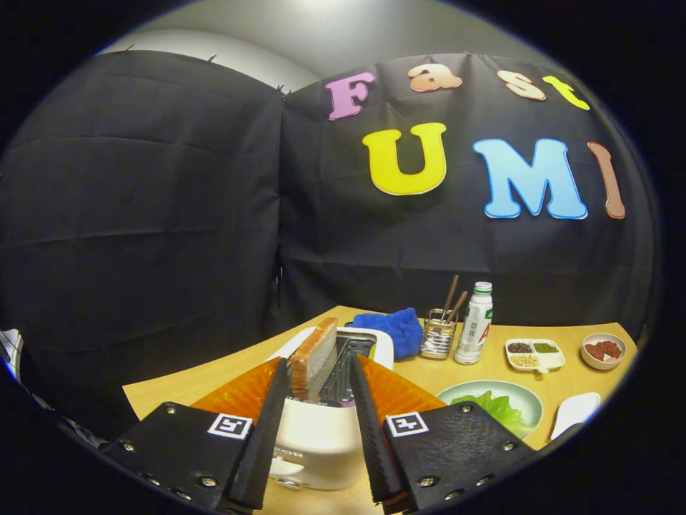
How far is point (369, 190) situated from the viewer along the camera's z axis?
81.5 cm

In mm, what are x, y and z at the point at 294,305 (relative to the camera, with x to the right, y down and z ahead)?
(-222, 252, 1047)

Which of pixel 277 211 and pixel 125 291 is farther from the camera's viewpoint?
pixel 277 211

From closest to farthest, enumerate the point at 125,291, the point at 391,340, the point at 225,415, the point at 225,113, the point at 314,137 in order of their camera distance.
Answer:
the point at 225,415 → the point at 391,340 → the point at 125,291 → the point at 225,113 → the point at 314,137

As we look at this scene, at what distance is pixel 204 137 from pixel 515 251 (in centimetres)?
116.0

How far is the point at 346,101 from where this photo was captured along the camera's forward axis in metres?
0.838

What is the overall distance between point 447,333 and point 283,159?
1.068m

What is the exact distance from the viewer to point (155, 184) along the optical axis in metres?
0.545

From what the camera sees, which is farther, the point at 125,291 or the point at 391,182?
the point at 391,182

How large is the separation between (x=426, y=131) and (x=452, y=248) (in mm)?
474

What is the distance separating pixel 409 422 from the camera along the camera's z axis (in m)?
0.060

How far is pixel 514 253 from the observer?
558mm

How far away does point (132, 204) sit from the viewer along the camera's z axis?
484mm

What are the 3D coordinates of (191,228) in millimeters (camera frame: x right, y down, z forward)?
(-524, -122, 686)

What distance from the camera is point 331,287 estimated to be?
0.930m

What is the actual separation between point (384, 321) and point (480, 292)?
244mm

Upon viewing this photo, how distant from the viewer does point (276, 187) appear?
1.031 metres

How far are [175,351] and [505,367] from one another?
1004 millimetres

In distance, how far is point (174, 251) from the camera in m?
0.637

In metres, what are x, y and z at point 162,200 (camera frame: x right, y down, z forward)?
(-0.585, -0.226, 0.580)

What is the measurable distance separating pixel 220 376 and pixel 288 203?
0.863 metres

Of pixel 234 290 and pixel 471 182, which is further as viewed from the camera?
pixel 234 290

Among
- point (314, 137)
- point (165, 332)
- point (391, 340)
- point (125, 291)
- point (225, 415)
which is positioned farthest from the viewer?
point (314, 137)
